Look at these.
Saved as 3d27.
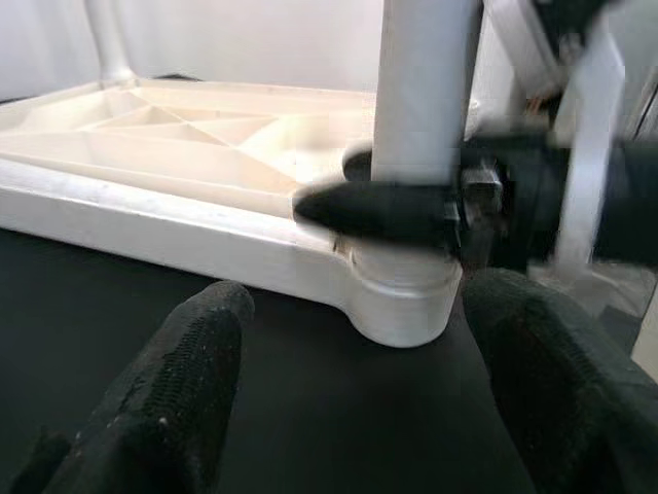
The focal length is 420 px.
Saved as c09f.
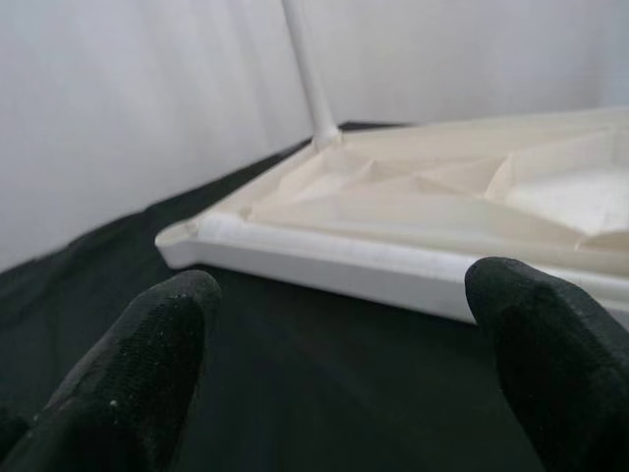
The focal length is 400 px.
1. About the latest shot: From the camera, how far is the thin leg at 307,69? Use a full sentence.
In camera coordinates, the thin leg at 307,69 has a depth of 47.4 centimetres.
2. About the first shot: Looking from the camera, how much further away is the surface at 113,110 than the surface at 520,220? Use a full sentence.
From the viewpoint, the surface at 113,110 is farther than the surface at 520,220 by approximately 29.4 centimetres.
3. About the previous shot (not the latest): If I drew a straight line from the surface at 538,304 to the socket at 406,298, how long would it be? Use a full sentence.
distance from the surface at 538,304 to the socket at 406,298 is roughly 13.3 centimetres
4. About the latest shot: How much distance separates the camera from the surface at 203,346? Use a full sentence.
Measured from the camera, the surface at 203,346 is 8.6 centimetres away.
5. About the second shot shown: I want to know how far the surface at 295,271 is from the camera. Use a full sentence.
The surface at 295,271 is at a depth of 29.0 centimetres.
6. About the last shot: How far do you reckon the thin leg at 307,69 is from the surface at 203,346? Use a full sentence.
Going straight from the thin leg at 307,69 to the surface at 203,346 covers 44.8 centimetres.
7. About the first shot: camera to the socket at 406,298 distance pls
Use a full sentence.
The estimated depth of the socket at 406,298 from the camera is 20.6 centimetres.
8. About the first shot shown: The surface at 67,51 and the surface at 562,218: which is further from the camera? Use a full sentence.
Of the surface at 67,51 and the surface at 562,218, the one with the larger depth is the surface at 67,51.
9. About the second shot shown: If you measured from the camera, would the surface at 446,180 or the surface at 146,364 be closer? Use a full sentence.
The nearer to the camera, of the surface at 446,180 and the surface at 146,364, is the surface at 146,364.
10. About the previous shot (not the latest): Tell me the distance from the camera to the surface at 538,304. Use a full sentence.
The camera sees the surface at 538,304 at a depth of 7.3 centimetres.
